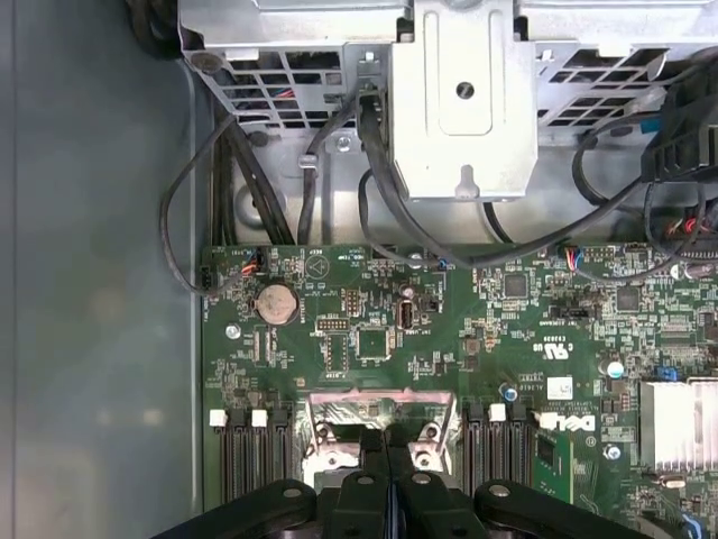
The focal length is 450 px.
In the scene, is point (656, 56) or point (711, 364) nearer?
point (656, 56)

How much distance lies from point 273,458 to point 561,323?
164mm

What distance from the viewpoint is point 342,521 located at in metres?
0.087

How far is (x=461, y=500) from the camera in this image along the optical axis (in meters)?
0.100

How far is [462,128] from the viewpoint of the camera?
0.148 metres

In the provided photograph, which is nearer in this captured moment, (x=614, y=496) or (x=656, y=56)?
(x=656, y=56)

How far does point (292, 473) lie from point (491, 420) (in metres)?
0.103

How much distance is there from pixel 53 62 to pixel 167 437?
150 millimetres

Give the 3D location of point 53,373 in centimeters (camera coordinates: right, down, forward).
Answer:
(-8.2, 2.7, 11.9)

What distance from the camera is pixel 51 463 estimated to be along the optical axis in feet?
0.391

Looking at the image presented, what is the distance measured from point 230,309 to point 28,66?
14.0 cm

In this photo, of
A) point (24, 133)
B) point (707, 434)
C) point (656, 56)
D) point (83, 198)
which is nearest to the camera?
point (24, 133)

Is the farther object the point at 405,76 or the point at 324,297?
the point at 324,297

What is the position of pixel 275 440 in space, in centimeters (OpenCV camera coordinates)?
(-4.1, 8.5, 22.7)

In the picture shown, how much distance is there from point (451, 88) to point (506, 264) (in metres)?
0.109

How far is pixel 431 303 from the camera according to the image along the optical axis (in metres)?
0.227

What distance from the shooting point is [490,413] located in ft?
0.699

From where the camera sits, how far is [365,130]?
0.539ft

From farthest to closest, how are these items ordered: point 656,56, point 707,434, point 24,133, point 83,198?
point 707,434, point 656,56, point 83,198, point 24,133

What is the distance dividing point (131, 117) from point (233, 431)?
5.89 inches

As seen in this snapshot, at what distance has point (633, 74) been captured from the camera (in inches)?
6.94

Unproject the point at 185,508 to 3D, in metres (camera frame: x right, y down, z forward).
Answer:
(-0.082, 0.113, 0.213)

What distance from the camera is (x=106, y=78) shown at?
14.8 centimetres
